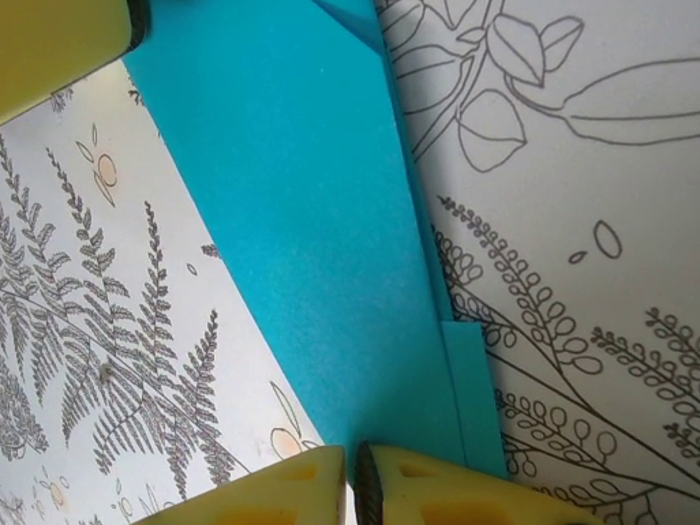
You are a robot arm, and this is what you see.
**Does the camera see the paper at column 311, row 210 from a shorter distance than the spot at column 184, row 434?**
yes

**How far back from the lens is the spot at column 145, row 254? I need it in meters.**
0.120 meters

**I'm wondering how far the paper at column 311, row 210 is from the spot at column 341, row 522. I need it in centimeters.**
4.6 centimeters

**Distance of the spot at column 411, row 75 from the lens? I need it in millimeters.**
70 millimeters

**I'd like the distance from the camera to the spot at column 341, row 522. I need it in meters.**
0.075 meters

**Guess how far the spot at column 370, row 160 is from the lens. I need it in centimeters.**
7.4 centimeters

